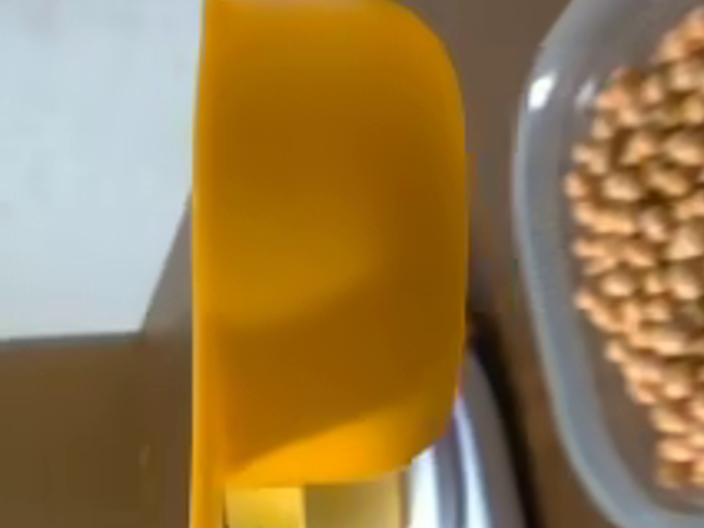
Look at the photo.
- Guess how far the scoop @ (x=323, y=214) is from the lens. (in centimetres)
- 10.8cm
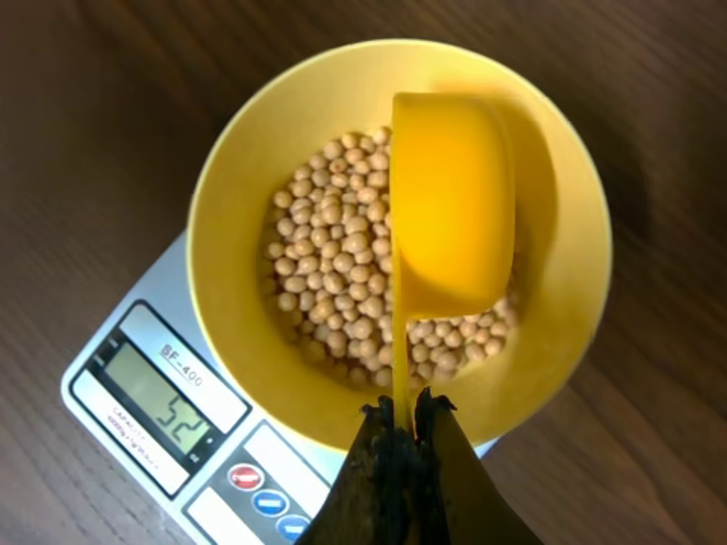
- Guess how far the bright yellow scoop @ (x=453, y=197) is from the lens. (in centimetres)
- 11.7cm
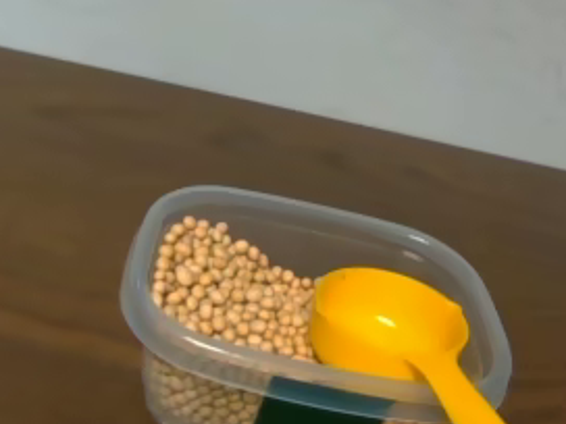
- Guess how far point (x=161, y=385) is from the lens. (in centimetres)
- 26.9cm
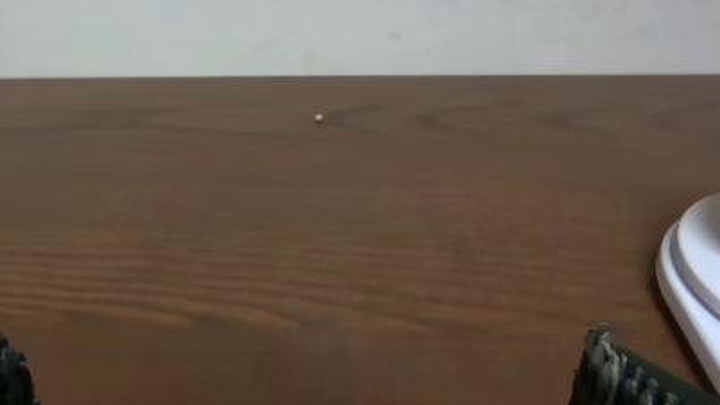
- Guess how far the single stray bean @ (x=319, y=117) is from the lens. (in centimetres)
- 52.9cm
